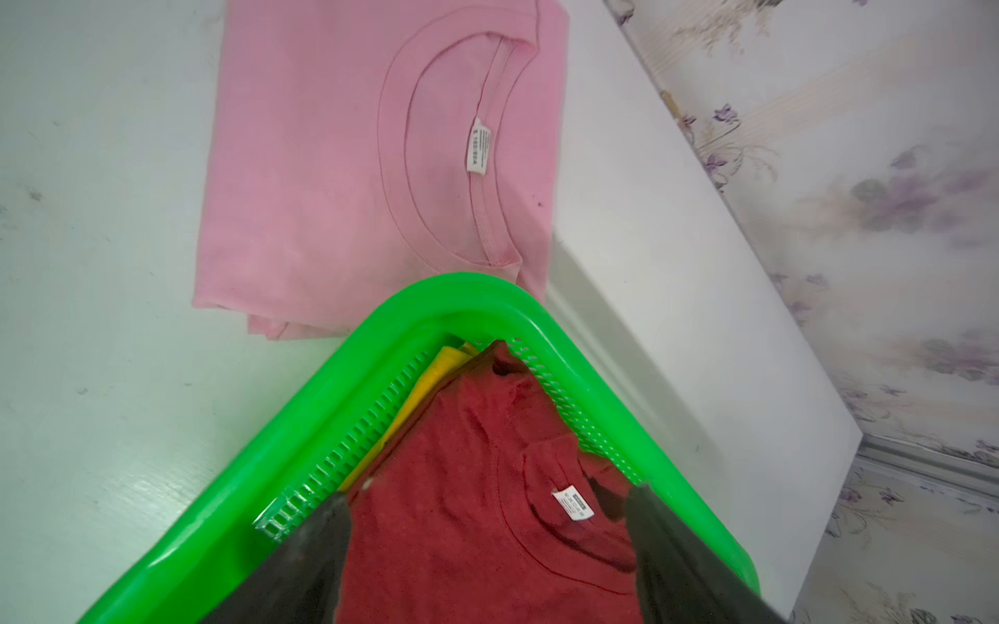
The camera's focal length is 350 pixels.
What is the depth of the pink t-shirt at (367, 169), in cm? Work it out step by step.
True size ≈ 23.4 cm
Edges: (208, 169), (555, 169)
Size in the image = 555 − 208 = 347 px
Distance from the camera = focal length × true size / size in the image = 350 × 23.4 / 347 = 23.6 cm
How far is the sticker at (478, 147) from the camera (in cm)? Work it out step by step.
True size ≈ 3.5 cm
Edges: (474, 173), (482, 124)
Size in the image = √((482 − 474)² + (173 − 124)²) = 50 px
Distance from the camera = focal length × true size / size in the image = 350 × 3.5 / 50 = 24.5 cm
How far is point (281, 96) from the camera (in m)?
0.211
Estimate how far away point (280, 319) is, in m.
0.211
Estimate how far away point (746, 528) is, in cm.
41.0
